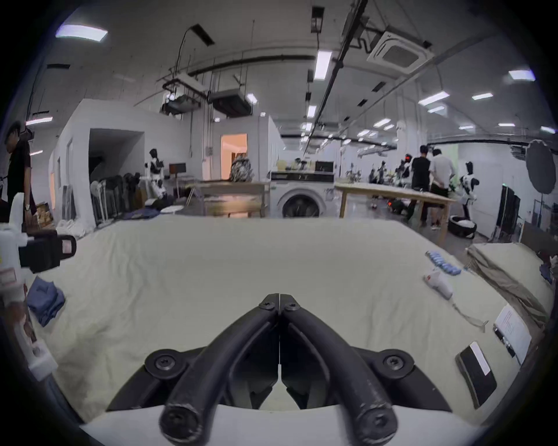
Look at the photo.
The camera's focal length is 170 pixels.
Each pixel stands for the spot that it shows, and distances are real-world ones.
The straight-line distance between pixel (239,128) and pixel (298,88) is 3.7 m.
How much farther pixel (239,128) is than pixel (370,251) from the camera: 5.1 m.
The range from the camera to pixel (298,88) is 6.2 m.
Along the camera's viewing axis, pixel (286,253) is 0.6 m out.
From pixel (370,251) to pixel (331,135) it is 8.5 m.
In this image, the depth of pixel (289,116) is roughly 7.4 m.
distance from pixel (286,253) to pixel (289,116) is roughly 8.8 m
